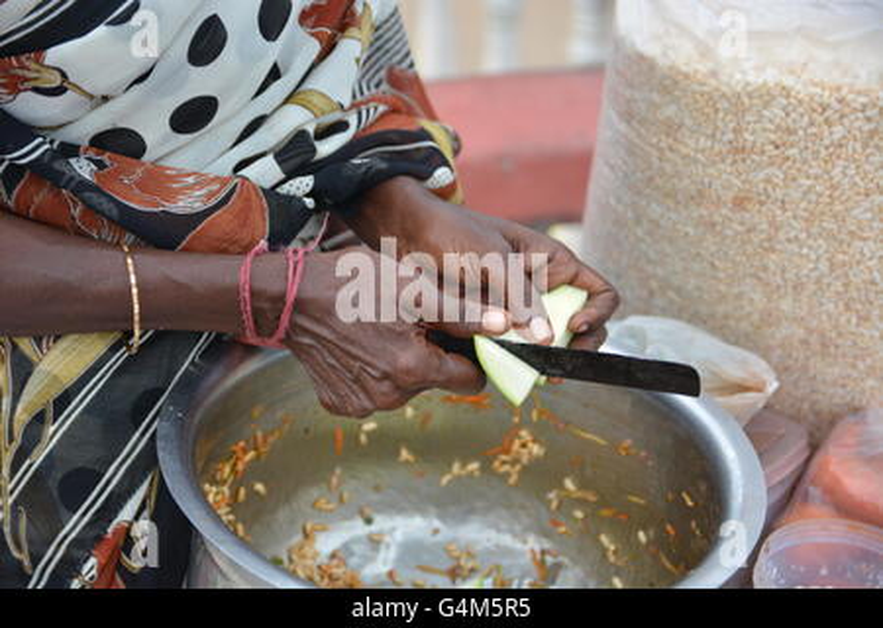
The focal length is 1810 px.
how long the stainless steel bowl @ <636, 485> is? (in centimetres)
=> ~35.8 centimetres.
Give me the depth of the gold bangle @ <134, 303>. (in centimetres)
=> ~93.2 centimetres.
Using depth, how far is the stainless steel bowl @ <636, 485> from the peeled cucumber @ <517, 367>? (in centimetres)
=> ~17.9 centimetres.
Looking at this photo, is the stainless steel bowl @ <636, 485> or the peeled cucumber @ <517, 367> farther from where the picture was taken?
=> The stainless steel bowl.
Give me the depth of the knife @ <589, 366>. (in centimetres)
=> ~93.1 centimetres.
